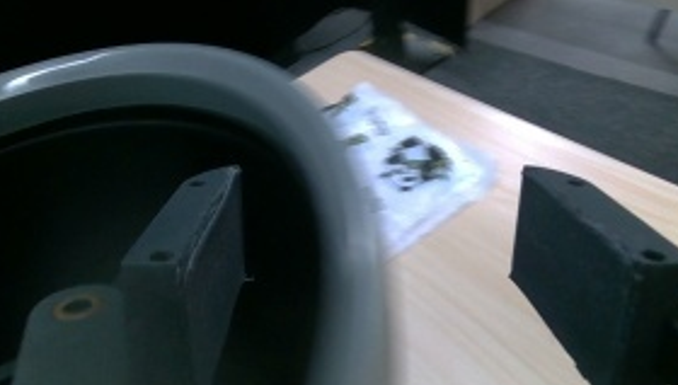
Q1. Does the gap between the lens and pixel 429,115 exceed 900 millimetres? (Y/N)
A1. N

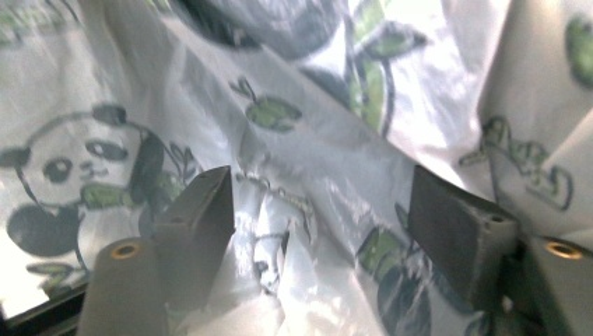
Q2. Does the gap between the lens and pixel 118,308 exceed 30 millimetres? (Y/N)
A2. Y

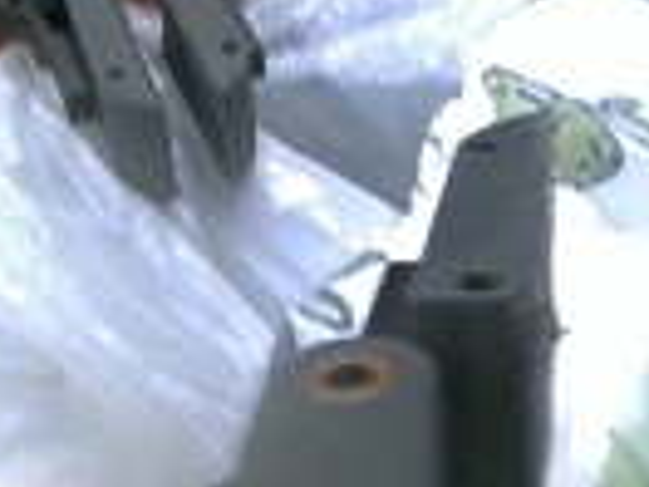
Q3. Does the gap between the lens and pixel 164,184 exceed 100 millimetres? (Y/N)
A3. Y

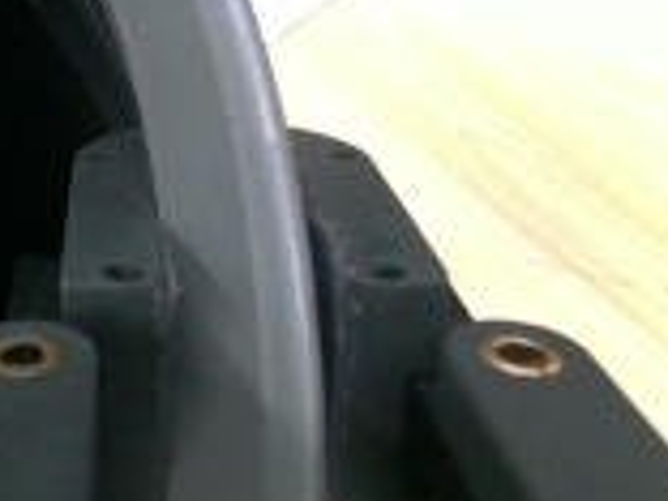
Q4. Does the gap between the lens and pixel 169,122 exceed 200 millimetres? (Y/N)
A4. N

